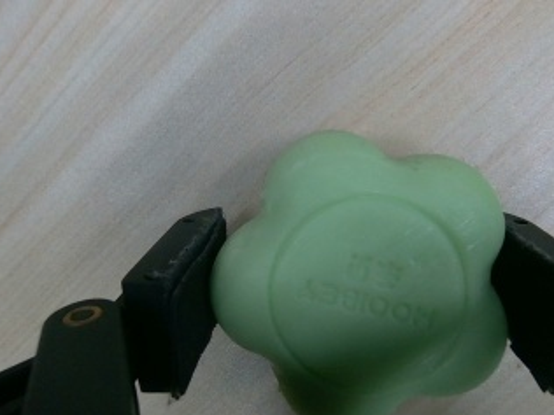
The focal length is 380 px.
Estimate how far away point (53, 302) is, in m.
0.114
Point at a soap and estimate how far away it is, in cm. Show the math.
Location: (355, 296)
Opposite edges: (213, 275), (488, 275)
Size in the image = 488 - 213 = 275 px
True size: about 5.4 cm
Depth = focal length * true size / size in the image = 380 * 5.4 / 275 = 7.5 cm
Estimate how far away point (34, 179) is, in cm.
11.1
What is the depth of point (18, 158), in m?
0.110
